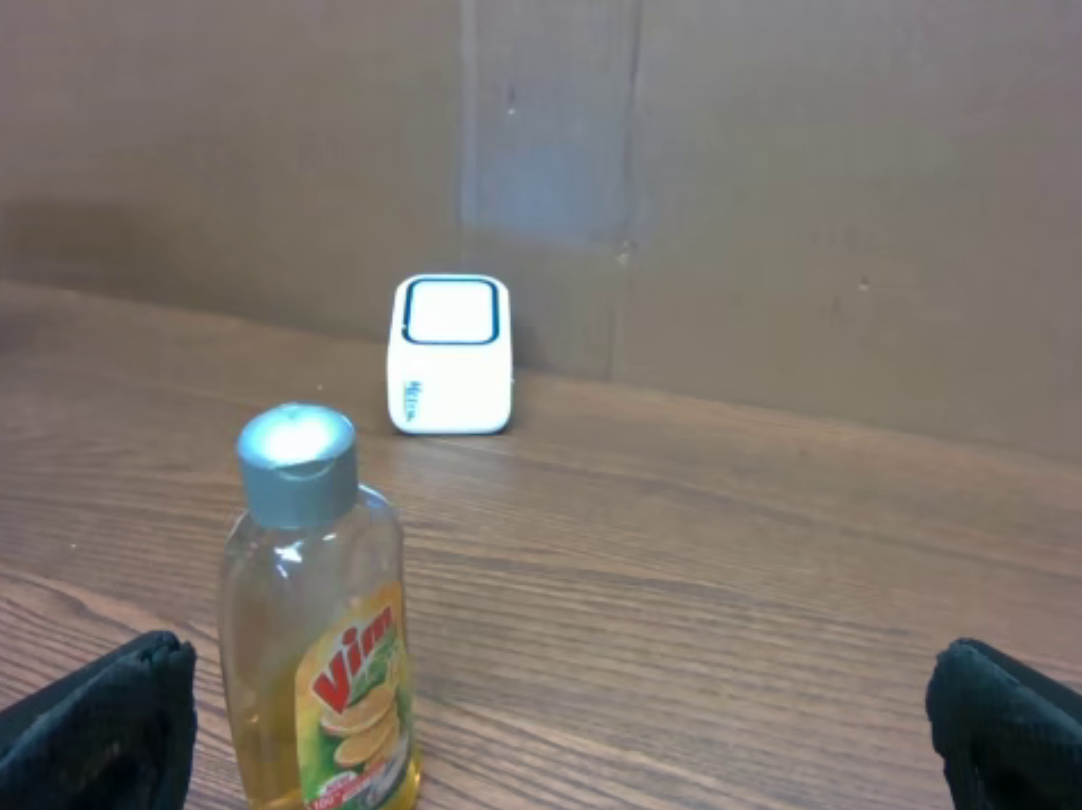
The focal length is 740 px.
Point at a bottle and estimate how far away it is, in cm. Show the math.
Pixel: (311, 613)
Opposite edges: (220, 619), (403, 605)
Size in the image = sqrt((403 - 220)^2 + (619 - 605)^2) = 184 px
Real size ≈ 5.4 cm
Depth = focal length * real size / size in the image = 740 * 5.4 / 184 = 21.7 cm
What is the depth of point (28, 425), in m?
0.527
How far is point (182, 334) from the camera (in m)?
0.702
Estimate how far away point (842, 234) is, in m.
0.557
